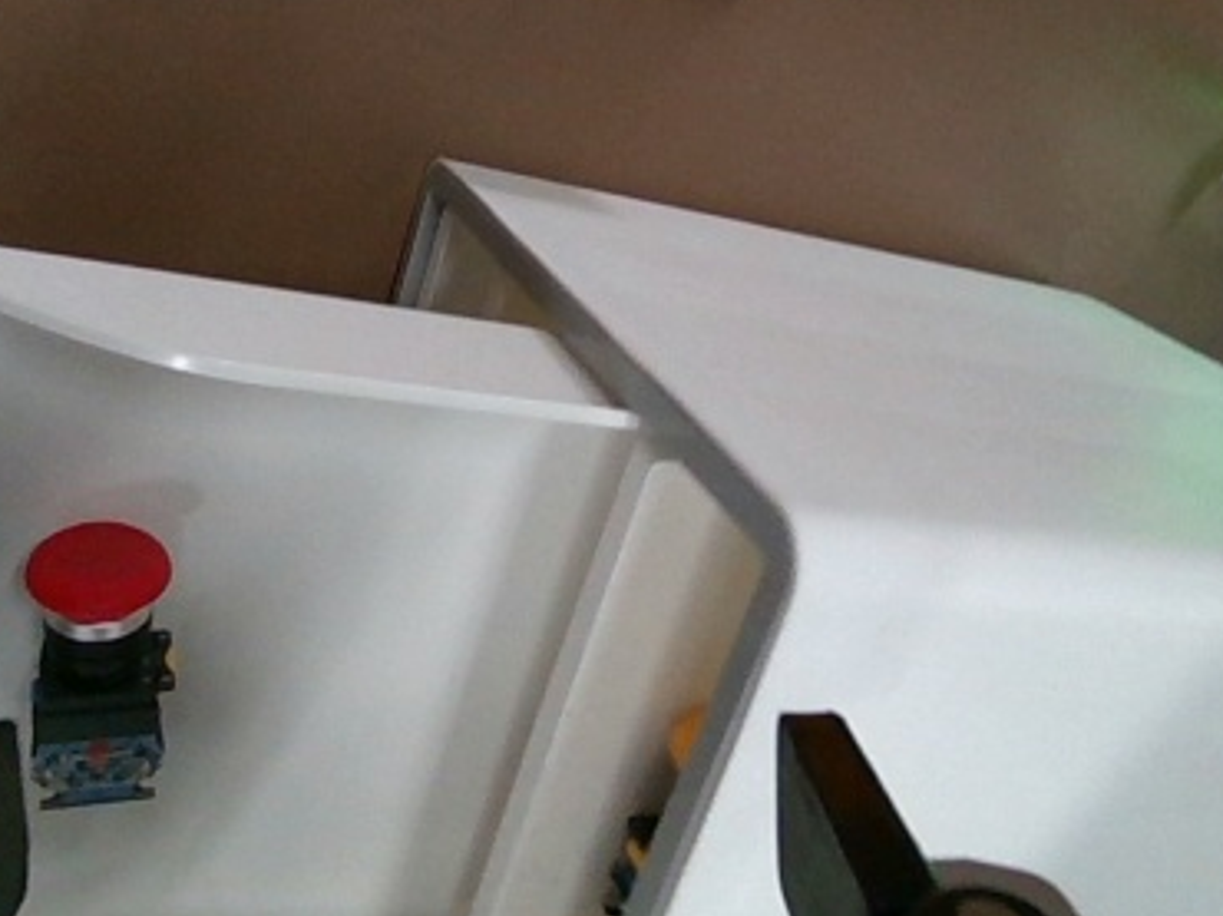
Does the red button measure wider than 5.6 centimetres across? No
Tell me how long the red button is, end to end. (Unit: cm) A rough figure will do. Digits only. 4
